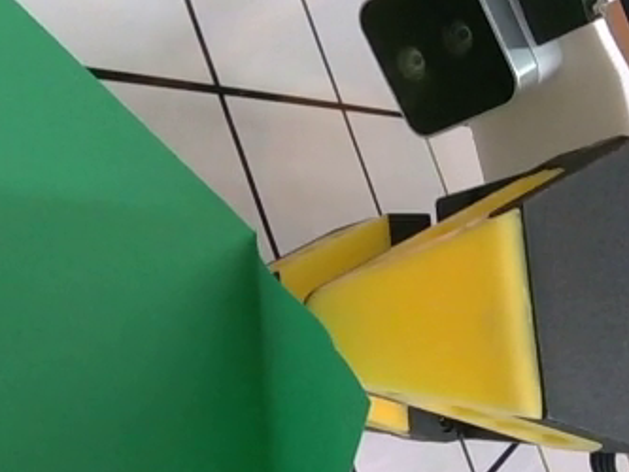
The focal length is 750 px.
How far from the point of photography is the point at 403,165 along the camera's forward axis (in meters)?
0.418

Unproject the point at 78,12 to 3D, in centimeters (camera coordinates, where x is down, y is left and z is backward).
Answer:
(-7.1, 7.5, -24.3)

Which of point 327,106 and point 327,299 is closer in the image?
point 327,299

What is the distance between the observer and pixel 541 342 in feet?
0.402

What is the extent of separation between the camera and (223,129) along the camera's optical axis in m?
0.287

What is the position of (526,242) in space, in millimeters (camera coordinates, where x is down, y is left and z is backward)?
(1, -35, -125)

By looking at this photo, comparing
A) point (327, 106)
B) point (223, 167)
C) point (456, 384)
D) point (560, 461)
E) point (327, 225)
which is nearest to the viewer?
point (456, 384)

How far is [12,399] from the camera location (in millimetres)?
132

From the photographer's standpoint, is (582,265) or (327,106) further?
(327,106)

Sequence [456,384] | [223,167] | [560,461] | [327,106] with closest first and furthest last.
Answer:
[456,384] → [223,167] → [327,106] → [560,461]

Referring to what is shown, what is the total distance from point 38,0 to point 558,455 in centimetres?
39.4

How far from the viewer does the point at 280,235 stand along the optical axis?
29.3 cm

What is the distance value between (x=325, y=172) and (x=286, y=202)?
43mm

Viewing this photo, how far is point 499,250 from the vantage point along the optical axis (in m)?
0.123

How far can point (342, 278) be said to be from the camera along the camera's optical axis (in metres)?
0.132

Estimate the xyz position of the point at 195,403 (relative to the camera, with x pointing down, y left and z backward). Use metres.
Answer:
(0.033, 0.023, -0.144)

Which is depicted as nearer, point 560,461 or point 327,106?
point 327,106

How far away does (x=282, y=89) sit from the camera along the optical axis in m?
0.335

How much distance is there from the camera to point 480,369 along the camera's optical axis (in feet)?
0.399

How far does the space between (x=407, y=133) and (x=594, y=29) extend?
254mm

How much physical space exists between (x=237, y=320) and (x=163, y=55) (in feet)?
0.493

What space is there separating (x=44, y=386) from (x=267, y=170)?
0.178 meters

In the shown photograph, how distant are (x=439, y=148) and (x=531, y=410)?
0.370 m
